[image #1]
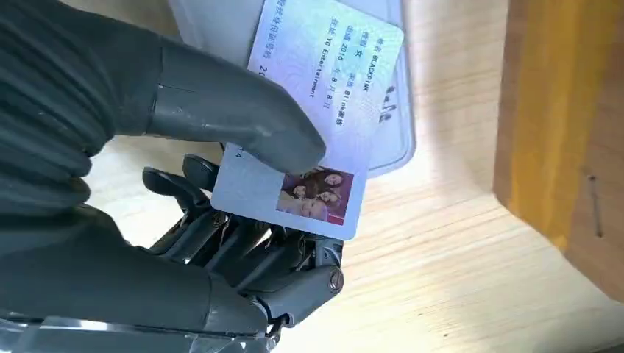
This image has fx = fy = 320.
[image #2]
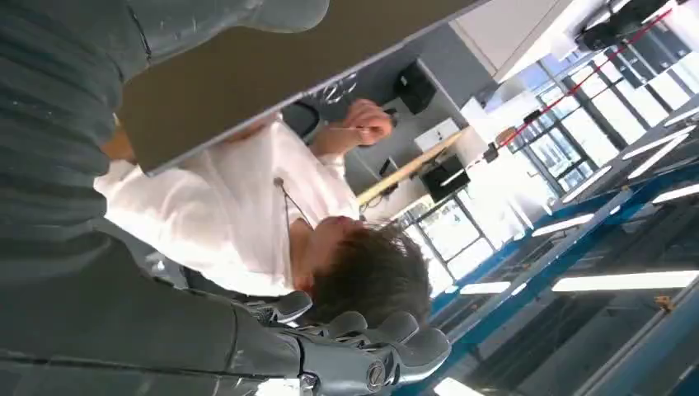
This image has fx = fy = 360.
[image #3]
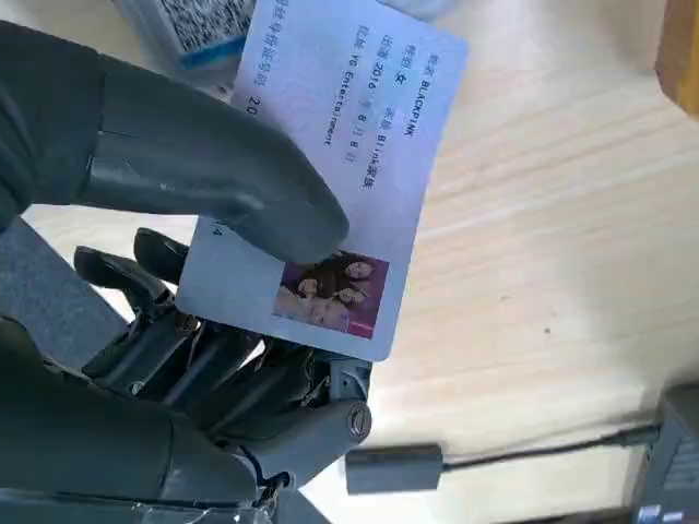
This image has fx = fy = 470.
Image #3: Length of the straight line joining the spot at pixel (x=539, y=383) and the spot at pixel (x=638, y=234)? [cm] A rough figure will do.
Just about 12 centimetres.
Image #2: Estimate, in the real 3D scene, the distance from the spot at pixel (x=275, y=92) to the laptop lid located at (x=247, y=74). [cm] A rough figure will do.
My estimate is 3 centimetres.
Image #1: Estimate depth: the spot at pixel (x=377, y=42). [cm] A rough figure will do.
Roughly 13 centimetres from the viewpoint.
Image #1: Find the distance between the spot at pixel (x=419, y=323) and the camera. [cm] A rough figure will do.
It's roughly 27 centimetres from the lens.
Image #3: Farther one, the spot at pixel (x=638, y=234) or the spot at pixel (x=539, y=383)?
The spot at pixel (x=539, y=383), I'd say.
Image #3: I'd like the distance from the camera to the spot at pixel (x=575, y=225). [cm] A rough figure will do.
Roughly 21 centimetres.
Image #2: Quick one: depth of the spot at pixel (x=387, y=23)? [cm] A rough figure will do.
About 31 centimetres from the camera.
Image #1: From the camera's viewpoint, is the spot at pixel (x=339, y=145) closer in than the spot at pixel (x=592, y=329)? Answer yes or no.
Yes.
